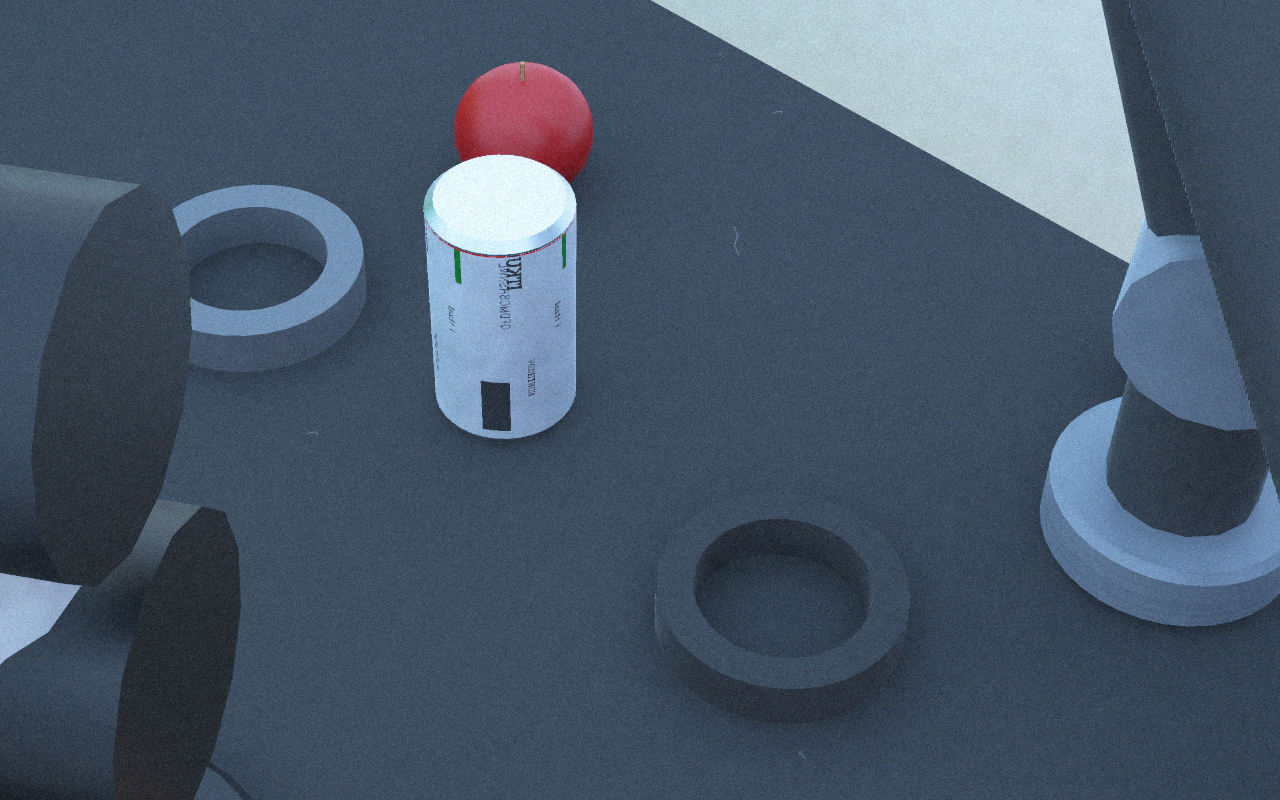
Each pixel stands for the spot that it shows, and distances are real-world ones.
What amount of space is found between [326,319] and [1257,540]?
437mm

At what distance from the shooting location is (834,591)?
3.026 feet

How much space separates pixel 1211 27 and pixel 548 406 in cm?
38.1

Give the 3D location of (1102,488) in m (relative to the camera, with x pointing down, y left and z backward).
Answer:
(0.039, -0.201, -0.921)

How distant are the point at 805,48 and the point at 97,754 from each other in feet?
3.85

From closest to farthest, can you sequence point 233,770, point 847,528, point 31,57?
1. point 233,770
2. point 847,528
3. point 31,57

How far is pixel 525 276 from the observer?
906 millimetres

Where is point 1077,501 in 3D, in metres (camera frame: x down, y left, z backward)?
(0.044, -0.189, -0.915)

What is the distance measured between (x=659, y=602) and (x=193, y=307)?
0.28 metres

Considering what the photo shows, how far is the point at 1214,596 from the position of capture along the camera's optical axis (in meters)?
0.89

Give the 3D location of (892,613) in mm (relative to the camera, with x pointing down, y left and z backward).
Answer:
(89, -105, -884)

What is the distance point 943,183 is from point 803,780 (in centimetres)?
38.9

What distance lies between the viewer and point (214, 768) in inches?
31.93

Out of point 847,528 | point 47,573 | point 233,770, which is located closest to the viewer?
point 47,573

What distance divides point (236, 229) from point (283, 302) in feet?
0.17

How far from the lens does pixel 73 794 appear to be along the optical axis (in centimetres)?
61.9

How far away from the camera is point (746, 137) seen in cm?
114.3

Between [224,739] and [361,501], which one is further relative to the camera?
[361,501]

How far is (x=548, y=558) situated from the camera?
3.057 feet

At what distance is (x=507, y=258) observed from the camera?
896mm

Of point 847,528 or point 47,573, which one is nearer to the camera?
point 47,573

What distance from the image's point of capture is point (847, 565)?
919mm

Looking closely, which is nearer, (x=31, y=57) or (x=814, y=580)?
(x=814, y=580)
